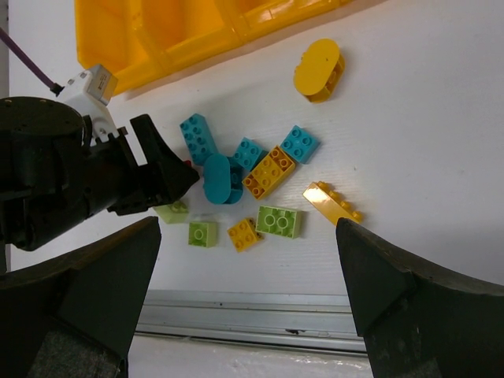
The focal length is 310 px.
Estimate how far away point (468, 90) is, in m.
0.295
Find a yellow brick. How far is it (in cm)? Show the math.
Pixel: (326, 200)
Edges: (324, 215), (340, 197)
Size in the image = sqrt((340 - 324)**2 + (215 - 197)**2) = 24 px
Physical size ~ 2.5 cm
Distance = focal length * physical size / size in the image = 310 * 2.5 / 24 = 32.3 cm
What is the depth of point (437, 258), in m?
0.299
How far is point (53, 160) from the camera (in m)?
0.220
